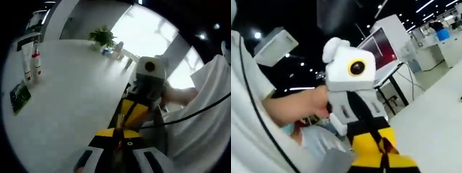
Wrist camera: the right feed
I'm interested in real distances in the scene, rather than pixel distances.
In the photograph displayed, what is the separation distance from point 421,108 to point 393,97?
1.811 metres

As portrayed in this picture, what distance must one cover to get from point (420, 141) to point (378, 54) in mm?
576

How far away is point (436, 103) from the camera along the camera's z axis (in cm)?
37.2

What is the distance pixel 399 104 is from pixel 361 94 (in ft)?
6.965

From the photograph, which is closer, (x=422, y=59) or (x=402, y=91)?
(x=402, y=91)

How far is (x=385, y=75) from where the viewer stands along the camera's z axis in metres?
0.554

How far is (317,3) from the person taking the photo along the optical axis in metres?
0.739

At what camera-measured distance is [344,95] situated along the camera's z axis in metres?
0.184

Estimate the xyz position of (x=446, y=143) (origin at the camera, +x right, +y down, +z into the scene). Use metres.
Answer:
(0.225, 0.135, 0.198)

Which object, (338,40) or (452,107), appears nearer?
(338,40)

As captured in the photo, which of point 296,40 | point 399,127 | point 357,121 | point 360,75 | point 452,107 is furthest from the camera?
point 296,40

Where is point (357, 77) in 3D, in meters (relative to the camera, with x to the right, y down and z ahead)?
(0.016, -0.013, 0.175)

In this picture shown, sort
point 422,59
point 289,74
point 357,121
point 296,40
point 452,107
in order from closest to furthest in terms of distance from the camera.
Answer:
point 357,121 < point 452,107 < point 296,40 < point 422,59 < point 289,74

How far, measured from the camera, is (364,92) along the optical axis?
18.9 centimetres

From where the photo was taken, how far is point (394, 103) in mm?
2114

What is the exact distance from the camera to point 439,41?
2.286 meters

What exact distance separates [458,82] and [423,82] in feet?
9.019

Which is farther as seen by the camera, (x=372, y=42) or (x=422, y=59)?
(x=422, y=59)

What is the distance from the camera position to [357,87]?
0.184 metres

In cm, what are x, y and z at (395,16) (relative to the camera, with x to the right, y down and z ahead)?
(174.6, -287.7, 417.7)

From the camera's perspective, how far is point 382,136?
0.128 meters

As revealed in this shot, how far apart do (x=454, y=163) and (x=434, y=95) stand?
1.195 feet

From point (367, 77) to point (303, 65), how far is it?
4886mm
